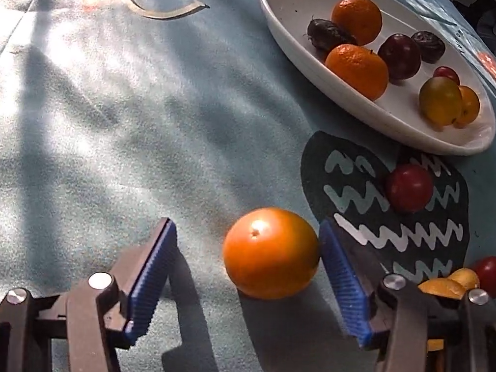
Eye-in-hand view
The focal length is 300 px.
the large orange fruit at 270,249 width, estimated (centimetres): 4
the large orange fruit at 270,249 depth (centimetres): 10
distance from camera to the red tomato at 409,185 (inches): 6
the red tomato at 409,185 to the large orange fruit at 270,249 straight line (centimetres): 10
